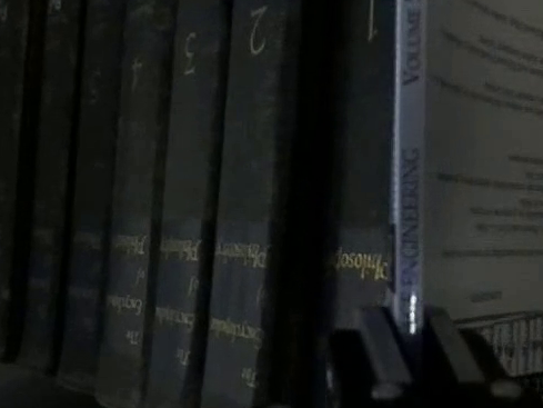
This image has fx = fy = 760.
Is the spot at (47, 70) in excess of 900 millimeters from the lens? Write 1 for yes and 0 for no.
0
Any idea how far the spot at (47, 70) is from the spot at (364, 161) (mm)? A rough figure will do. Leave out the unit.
258
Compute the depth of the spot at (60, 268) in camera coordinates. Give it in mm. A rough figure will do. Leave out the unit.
412
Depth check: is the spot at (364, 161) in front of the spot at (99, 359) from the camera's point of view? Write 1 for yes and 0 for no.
1
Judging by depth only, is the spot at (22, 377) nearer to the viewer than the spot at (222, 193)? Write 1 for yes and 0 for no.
0
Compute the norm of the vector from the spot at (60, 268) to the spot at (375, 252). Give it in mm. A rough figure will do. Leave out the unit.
231
